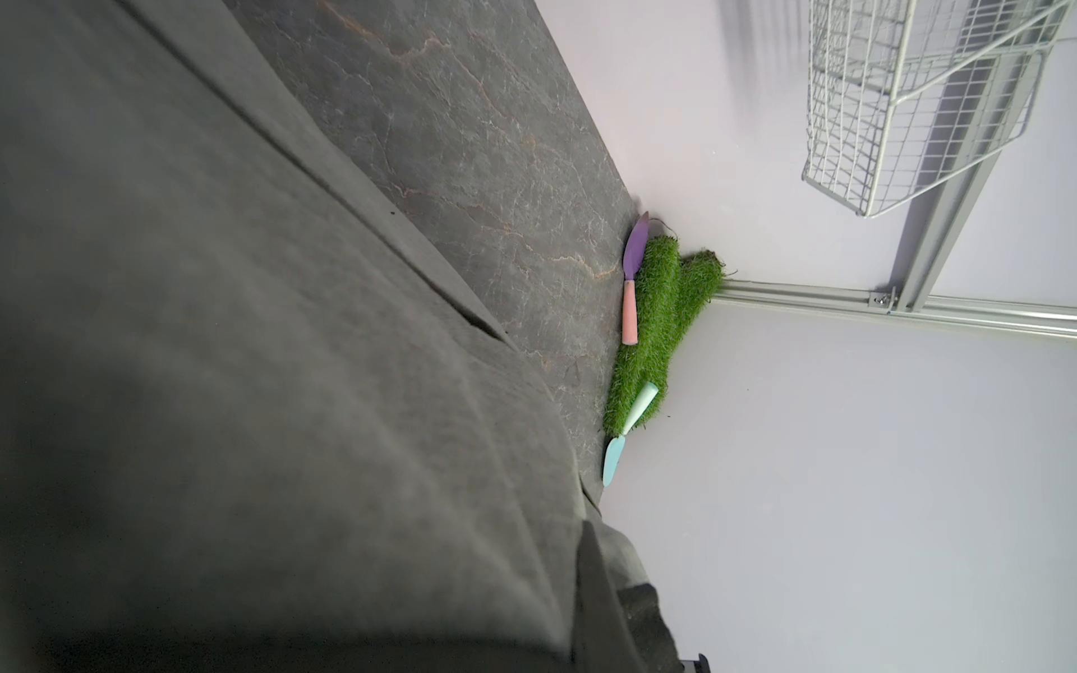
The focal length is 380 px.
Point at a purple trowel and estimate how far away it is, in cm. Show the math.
Pixel: (637, 239)
Edges: (626, 344), (638, 221)
Apparent size = sqrt((638 - 626)^2 + (344 - 221)^2) = 124 px
Actual size ≈ 19.6 cm
Depth = focal length * actual size / apparent size = 380 * 19.6 / 124 = 60.1 cm
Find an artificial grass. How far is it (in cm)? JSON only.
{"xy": [697, 281], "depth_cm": 75.2}
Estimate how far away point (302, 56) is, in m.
0.247
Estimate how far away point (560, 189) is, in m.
0.476
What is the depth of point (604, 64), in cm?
45.0
